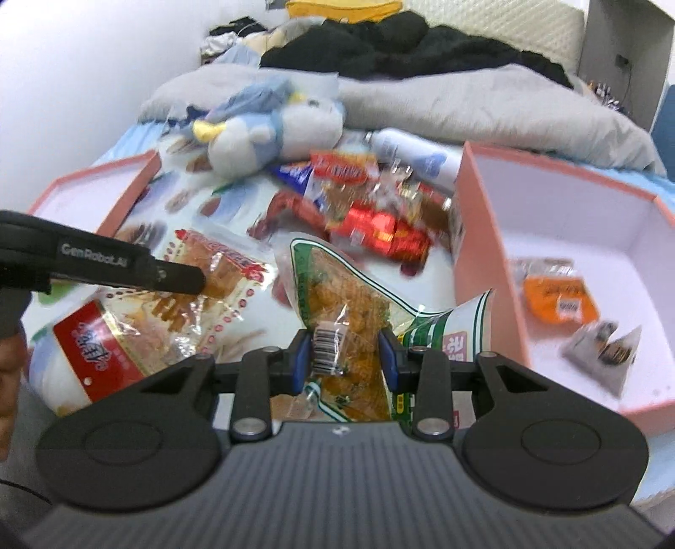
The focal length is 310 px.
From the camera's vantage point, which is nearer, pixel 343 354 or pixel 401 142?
pixel 343 354

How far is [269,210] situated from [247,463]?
37.3 cm

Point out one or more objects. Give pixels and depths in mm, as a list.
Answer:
- pink lid (93, 199): 471 mm
- green-and-white snack packet (338, 296): 144 mm
- orange packet (557, 296): 275 mm
- white bottle (414, 156): 445 mm
- plush toy (270, 131): 427 mm
- open pink box (477, 254): 253 mm

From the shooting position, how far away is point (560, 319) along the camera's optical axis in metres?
0.26

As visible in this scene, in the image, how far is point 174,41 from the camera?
1.20 meters

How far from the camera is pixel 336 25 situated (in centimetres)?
68.4

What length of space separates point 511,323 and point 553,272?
20.2 centimetres

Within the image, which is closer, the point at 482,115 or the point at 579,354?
the point at 579,354

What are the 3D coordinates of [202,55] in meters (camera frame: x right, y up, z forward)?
(-0.835, 1.245, 1.448)

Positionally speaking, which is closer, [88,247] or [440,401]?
[440,401]

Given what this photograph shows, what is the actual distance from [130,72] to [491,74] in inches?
57.86

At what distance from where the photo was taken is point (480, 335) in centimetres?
12.0

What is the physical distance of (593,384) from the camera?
9.01 inches

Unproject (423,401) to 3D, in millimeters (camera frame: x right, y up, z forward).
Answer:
(19, -32, 66)

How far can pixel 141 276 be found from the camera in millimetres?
124

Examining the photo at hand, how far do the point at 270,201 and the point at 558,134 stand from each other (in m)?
0.58

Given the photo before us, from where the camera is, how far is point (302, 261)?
153mm

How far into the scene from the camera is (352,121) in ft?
1.92
